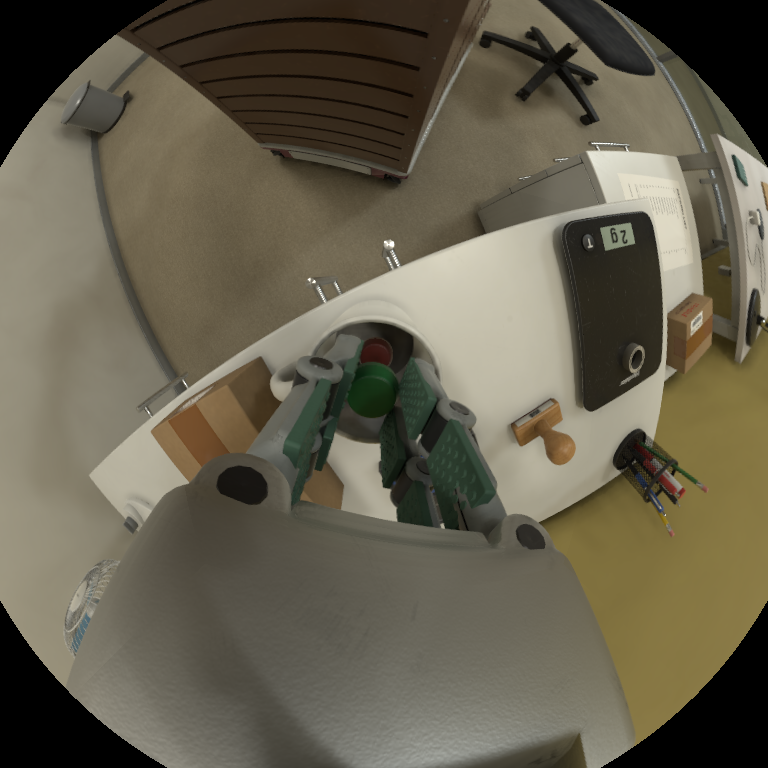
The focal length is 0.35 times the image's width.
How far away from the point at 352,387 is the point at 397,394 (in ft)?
0.078

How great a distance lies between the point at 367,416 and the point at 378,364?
28 millimetres

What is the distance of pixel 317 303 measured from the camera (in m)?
0.915

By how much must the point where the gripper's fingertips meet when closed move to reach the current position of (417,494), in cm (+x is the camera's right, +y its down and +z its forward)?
(1.9, 3.0, -3.7)

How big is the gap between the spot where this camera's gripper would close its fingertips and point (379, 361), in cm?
9.7

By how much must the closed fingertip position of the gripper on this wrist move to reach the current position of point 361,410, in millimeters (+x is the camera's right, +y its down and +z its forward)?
(-6, 3, 10)

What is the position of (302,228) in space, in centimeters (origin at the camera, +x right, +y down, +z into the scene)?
(-28.8, -55.0, 79.9)

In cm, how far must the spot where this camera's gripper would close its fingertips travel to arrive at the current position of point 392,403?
1.4

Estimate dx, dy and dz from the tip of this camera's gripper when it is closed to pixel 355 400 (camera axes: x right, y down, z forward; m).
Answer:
(-0.008, -0.002, 0.007)

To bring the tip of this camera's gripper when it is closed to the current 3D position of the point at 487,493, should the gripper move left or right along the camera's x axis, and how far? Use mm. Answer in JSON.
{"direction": "right", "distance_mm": 31}

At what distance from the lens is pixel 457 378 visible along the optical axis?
25.1 centimetres

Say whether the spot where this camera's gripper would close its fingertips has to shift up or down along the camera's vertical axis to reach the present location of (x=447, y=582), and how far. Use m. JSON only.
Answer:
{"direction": "down", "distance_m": 0.017}

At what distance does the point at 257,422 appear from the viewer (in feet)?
0.637

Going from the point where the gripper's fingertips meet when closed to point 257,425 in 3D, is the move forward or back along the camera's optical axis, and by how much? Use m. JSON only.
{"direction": "forward", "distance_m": 0.064}

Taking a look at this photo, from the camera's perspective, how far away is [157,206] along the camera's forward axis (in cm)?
67.6

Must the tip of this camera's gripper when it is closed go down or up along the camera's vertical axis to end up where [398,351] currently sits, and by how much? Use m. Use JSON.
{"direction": "up", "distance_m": 0.039}

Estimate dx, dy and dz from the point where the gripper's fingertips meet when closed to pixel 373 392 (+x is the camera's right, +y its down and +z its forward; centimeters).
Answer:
(0.1, -0.6, 0.6)

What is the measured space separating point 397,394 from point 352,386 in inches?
0.95

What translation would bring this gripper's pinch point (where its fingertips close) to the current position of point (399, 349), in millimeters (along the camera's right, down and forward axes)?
(20, -41, 102)

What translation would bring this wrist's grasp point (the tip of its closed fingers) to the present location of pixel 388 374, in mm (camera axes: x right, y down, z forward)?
(9, -15, 7)
